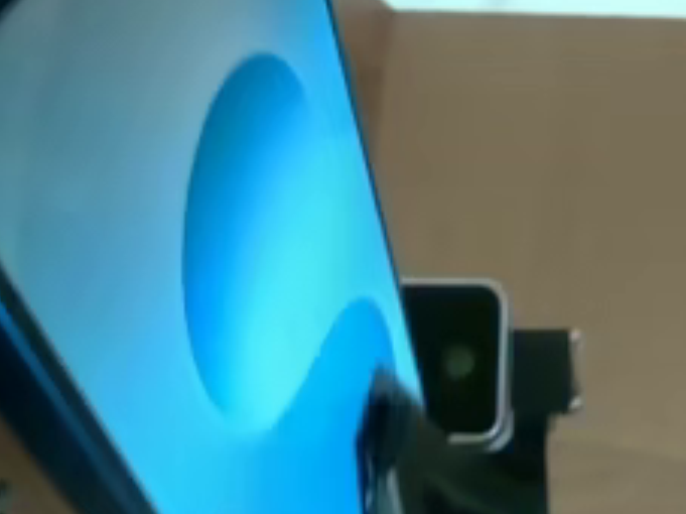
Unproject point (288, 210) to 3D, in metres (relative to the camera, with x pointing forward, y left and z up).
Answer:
(0.117, 0.006, 0.006)

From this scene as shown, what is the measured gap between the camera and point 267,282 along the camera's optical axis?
11.2 centimetres

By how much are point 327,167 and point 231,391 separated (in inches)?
1.47

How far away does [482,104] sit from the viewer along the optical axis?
1.007 m

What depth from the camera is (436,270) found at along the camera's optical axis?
40.00 inches

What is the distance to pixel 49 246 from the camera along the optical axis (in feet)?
0.231

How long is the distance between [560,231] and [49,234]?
93.7 centimetres

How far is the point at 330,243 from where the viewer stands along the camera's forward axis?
13.3cm

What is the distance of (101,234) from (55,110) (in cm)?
1.1

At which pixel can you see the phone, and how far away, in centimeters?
[161,207], 8.6 centimeters

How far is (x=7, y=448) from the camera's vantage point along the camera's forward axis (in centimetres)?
52.1

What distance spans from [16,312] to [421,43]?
0.996 m

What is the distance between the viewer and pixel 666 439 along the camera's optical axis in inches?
36.77

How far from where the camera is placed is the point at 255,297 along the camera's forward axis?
108 millimetres

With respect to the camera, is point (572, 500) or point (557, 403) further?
point (572, 500)

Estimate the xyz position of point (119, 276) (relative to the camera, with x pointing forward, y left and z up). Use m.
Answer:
(0.080, 0.017, -0.001)

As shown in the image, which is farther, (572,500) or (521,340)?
(572,500)

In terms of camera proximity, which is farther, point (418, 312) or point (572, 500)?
point (572, 500)
